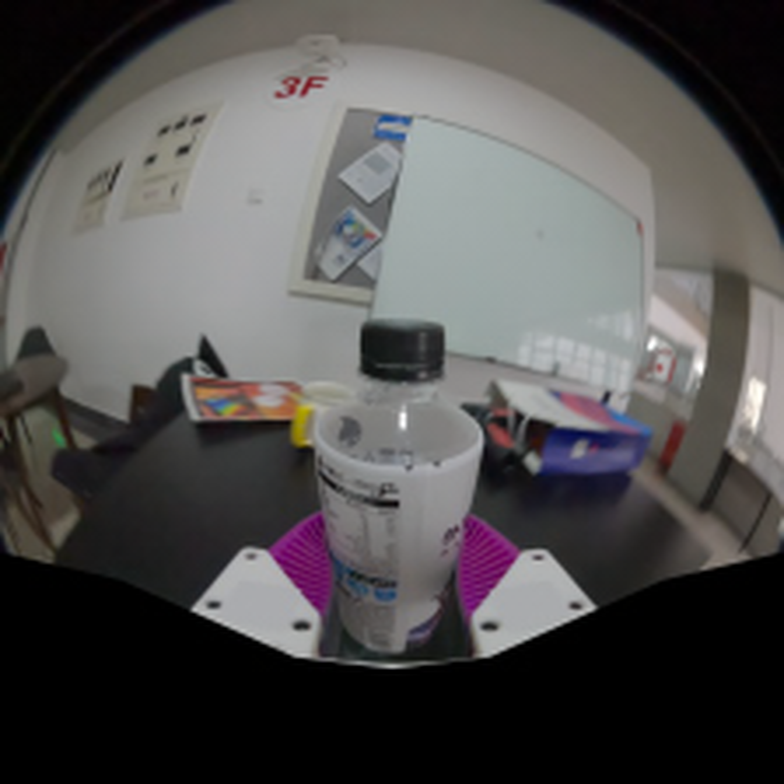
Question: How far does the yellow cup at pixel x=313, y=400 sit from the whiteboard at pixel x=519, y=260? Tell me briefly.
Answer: Approximately 87.4 cm.

